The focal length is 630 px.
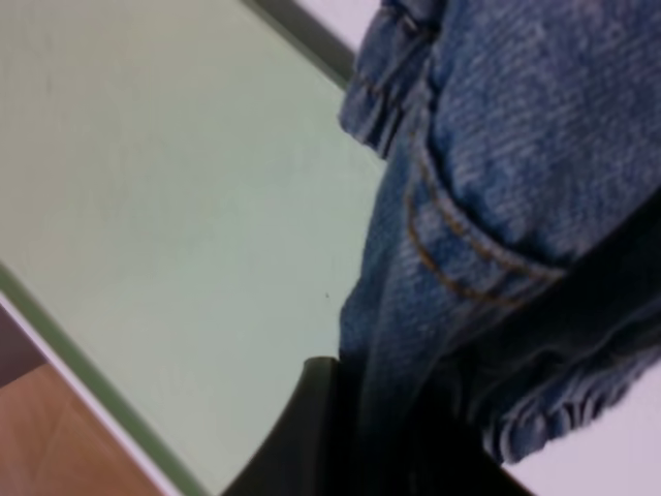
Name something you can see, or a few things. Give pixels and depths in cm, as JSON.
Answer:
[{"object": "tray", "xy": [186, 207], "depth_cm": 29.4}]

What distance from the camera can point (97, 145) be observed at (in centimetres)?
31.1

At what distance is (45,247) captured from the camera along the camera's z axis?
370mm

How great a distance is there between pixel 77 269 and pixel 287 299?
14.8 centimetres

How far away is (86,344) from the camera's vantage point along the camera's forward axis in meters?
0.385

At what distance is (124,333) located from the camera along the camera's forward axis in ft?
1.181

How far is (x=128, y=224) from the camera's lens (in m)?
0.322

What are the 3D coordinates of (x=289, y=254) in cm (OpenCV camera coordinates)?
(-1.7, 0.4, 27.1)

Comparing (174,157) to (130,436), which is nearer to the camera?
(174,157)

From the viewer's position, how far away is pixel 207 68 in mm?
257

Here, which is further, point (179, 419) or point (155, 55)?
point (179, 419)

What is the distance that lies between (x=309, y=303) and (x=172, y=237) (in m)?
0.080

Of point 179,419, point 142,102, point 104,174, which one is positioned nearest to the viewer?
point 142,102

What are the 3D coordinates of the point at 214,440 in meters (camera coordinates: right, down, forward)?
(-0.064, 0.109, 0.353)

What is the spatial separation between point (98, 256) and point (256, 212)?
12.2 cm

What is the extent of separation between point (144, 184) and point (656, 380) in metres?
0.231

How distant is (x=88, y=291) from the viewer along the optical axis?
0.363 m

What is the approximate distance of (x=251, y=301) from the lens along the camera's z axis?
0.295 meters
